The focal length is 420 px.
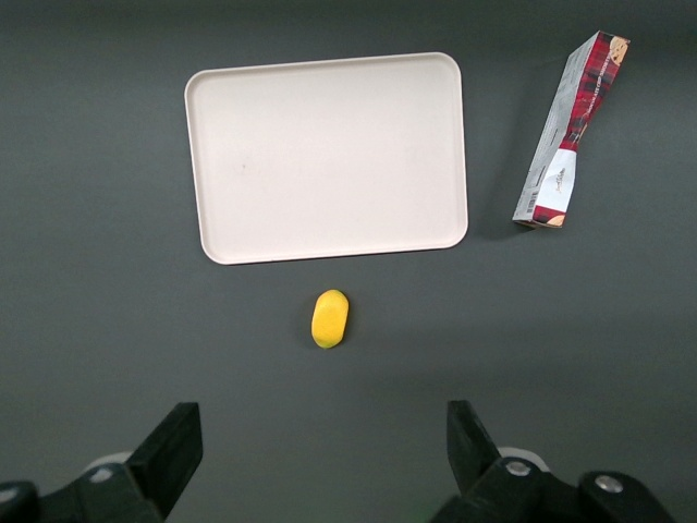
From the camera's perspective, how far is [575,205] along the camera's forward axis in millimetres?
585

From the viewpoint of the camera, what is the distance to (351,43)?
0.58 meters

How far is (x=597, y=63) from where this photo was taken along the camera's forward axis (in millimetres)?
525

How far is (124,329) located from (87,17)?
0.43 meters

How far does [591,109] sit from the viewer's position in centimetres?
53.0

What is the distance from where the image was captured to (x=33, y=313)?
0.59 meters

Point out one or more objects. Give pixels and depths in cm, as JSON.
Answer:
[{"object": "red cookie box", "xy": [572, 131], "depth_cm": 53.4}, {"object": "tray", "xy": [327, 158], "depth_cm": 57.7}]

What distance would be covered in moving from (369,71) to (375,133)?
0.274 feet

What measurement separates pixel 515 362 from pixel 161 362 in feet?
1.67

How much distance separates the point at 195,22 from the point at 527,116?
0.47m

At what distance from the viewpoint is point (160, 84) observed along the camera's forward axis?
565 mm

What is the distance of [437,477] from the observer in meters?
0.63

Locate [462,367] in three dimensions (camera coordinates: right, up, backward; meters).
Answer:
(0.160, -0.145, -0.609)

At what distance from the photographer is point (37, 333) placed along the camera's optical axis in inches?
23.54

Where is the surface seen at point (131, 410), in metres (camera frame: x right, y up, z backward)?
(-0.321, -0.208, -0.611)
